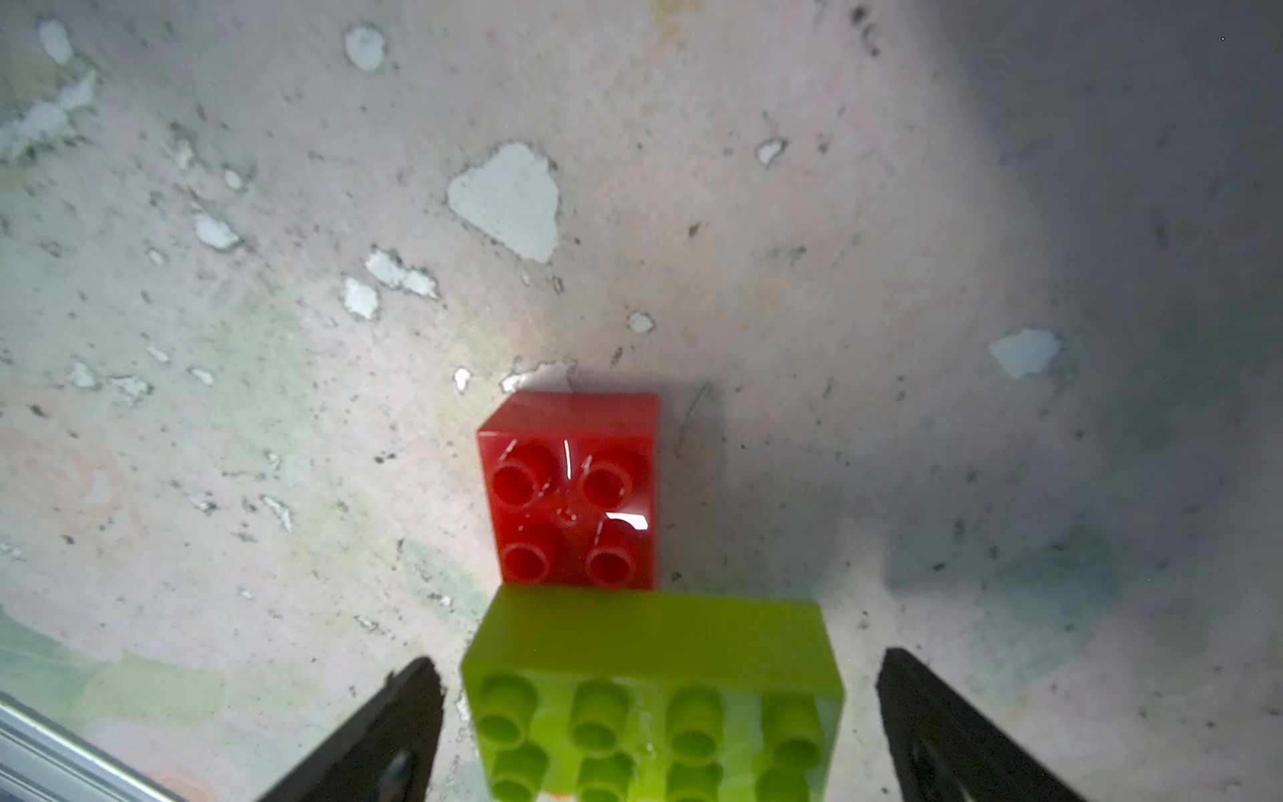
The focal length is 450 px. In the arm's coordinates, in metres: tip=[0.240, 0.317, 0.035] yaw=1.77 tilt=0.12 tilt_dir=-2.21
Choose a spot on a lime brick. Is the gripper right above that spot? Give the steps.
Lime brick: at (652, 694)
Where the gripper would land: (650, 671)
Error right in the image ~ 0.001 m
Error up in the image ~ 0.011 m (measured in the arm's xy plane; from this camera angle, the point appears below the landing spot)
Image right, in the arm's axes = (cos(yaw), sin(yaw)) = (cos(1.77), sin(1.77)) = (-0.198, 0.980)
Image up, in the arm's axes = (-sin(yaw), cos(yaw)) = (-0.980, -0.198)
Move = error right * image right + error up * image up = 0.001 * (-0.198, 0.980) + 0.011 * (-0.980, -0.198) = (-0.011, -0.001) m
Goal = tip + move = (0.240, 0.317) + (-0.011, -0.001) = (0.229, 0.316) m
Distance to move = sqrt((-0.011)**2 + (-0.001)**2) = 0.011 m
Lined up (within 0.02 m)? 0.011 < 0.02, so yes
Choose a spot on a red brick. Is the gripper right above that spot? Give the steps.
Red brick: at (573, 493)
Where the gripper would land: (650, 671)
Error right in the image ~ -0.015 m
Error up in the image ~ 0.038 m
Image right, in the arm's axes = (cos(yaw), sin(yaw)) = (cos(1.77), sin(1.77)) = (-0.198, 0.980)
Image up, in the arm's axes = (-sin(yaw), cos(yaw)) = (-0.980, -0.198)
Move = error right * image right + error up * image up = -0.015 * (-0.198, 0.980) + 0.038 * (-0.980, -0.198) = (-0.034, -0.022) m
Goal = tip + move = (0.240, 0.317) + (-0.034, -0.022) = (0.206, 0.295) m
Distance to move = sqrt((-0.034)**2 + (-0.022)**2) = 0.040 m
Lined up (within 0.02 m)? 0.040 >= 0.02, so no
